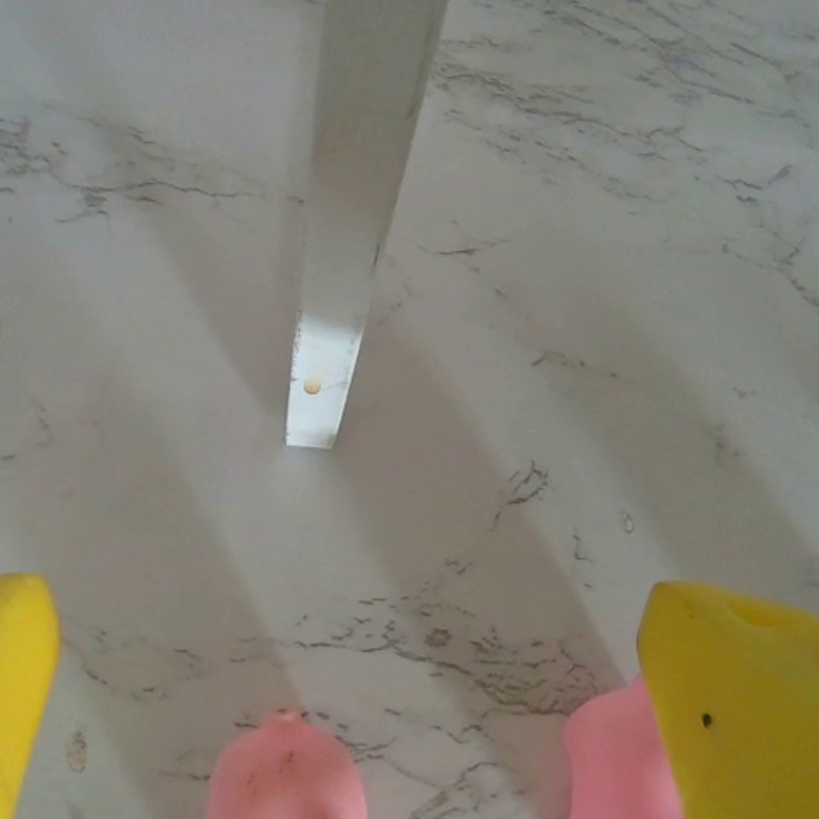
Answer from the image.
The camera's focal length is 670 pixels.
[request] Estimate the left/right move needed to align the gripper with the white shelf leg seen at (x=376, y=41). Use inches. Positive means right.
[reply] 0.1
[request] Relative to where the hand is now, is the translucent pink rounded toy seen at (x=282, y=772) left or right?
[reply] left
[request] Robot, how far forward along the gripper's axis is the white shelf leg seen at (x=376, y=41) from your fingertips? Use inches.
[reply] 0.3
